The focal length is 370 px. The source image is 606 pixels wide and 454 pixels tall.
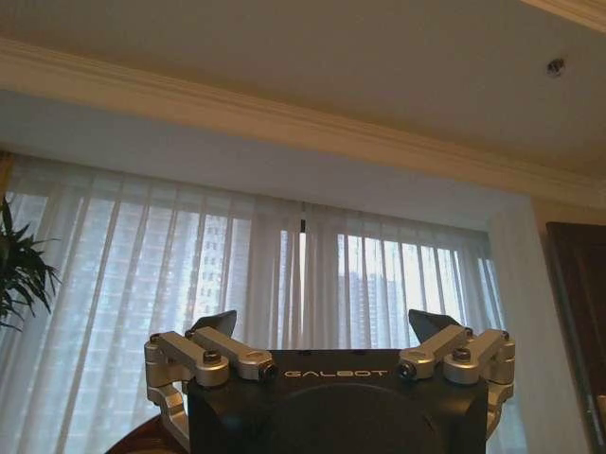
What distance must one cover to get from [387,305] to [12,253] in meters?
2.369

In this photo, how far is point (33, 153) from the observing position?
2230 millimetres

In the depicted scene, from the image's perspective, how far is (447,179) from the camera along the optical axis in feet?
7.577

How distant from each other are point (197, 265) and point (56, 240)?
88.0 cm

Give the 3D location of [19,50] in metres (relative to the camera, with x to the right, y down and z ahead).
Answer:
(-1.319, -0.831, 1.712)

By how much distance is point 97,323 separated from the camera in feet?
7.299

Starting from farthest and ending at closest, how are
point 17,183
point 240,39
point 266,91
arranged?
point 17,183
point 266,91
point 240,39

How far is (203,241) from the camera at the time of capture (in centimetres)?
261.5

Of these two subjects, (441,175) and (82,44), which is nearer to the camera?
(82,44)

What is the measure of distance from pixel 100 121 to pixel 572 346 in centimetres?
283.8

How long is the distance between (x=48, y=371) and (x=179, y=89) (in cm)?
171.9

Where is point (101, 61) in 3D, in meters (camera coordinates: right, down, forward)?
(-0.991, -0.823, 1.806)

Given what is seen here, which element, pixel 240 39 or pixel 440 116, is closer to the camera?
pixel 240 39

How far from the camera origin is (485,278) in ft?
10.829

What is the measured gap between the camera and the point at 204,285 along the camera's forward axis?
250.7 cm

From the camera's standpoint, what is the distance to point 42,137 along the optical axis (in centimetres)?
205.1

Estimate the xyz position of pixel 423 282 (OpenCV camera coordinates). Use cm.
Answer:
(98.5, 43.1, 308.8)

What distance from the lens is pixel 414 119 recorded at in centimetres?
214.6

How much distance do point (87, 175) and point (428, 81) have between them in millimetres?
2227

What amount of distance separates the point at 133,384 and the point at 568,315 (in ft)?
8.383

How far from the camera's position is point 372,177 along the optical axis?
2329 millimetres

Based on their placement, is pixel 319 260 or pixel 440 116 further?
pixel 319 260

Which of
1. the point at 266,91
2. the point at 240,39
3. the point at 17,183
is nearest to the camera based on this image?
the point at 240,39
